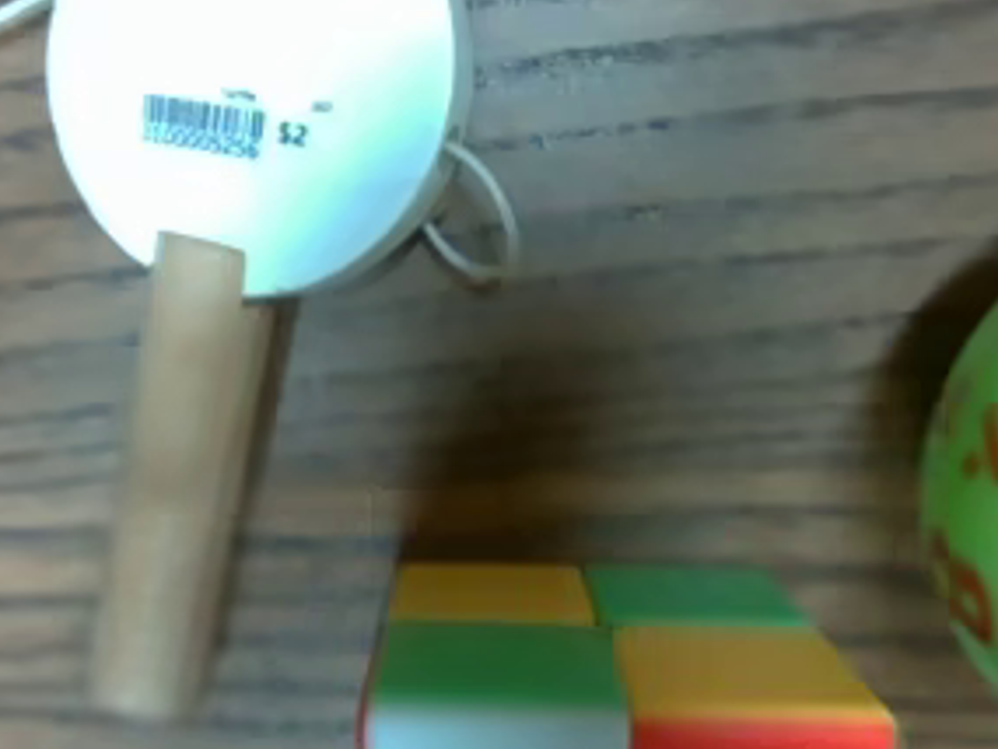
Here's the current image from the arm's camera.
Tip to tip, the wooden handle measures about 0.058 m.
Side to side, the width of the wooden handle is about 0.013 m.
